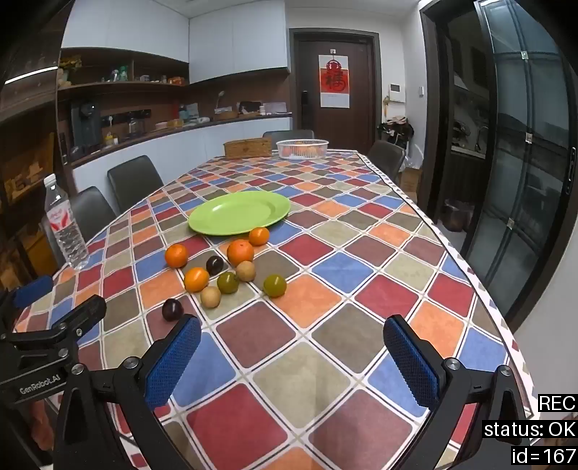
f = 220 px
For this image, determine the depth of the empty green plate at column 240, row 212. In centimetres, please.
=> 47.9 centimetres.
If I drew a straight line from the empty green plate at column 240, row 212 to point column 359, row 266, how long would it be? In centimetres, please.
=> 29.0 centimetres.
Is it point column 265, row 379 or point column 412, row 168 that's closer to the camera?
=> Point column 265, row 379.
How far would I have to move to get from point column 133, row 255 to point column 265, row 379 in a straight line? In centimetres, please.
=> 36.3 centimetres.
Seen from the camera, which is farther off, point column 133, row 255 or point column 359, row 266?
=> Point column 133, row 255.
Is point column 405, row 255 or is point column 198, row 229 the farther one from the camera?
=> Point column 198, row 229.
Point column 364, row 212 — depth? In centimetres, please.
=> 46.6 centimetres.
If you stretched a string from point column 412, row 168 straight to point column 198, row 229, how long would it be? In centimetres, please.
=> 209.6 centimetres.
